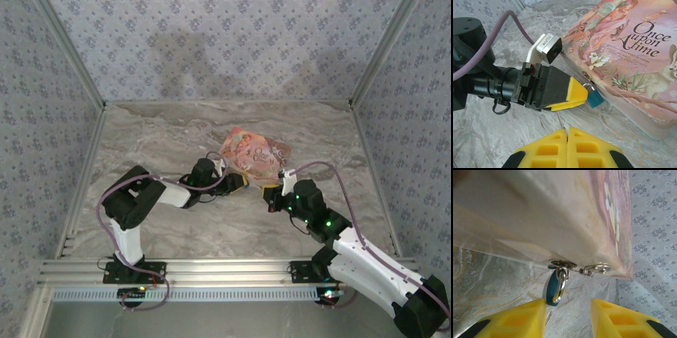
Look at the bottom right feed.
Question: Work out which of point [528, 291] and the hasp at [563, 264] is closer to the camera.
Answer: The hasp at [563, 264].

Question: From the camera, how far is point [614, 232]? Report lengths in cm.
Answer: Approximately 6.9 cm.

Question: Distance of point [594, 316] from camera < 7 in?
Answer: Yep.

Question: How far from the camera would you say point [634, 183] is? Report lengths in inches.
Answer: Approximately 21.0 in.

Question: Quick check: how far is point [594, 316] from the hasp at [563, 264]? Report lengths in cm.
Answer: Approximately 3.6 cm.

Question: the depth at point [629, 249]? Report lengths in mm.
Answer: Approximately 139 mm.

